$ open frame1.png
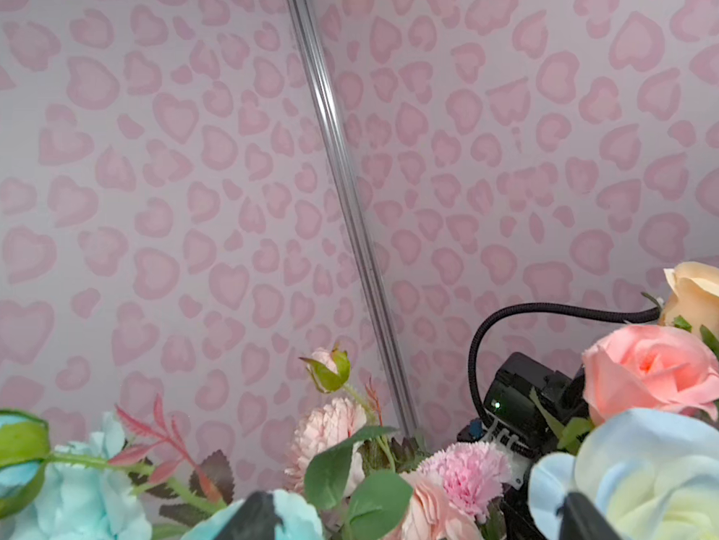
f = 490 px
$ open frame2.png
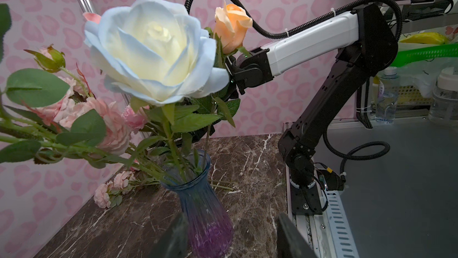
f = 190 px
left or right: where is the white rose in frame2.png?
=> Left
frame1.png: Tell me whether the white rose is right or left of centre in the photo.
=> Right
